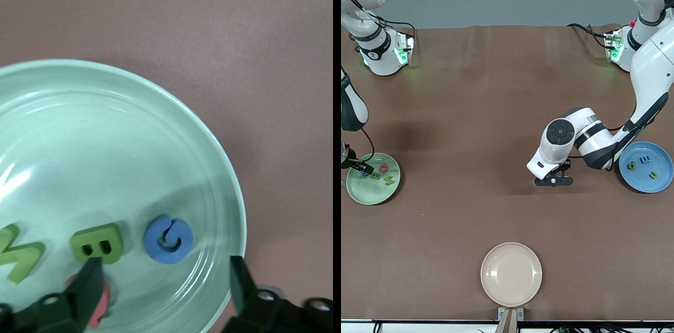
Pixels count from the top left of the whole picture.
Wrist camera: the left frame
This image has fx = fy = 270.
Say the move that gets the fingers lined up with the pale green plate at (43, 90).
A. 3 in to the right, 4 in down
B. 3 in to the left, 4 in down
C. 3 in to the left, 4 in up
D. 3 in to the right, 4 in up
C
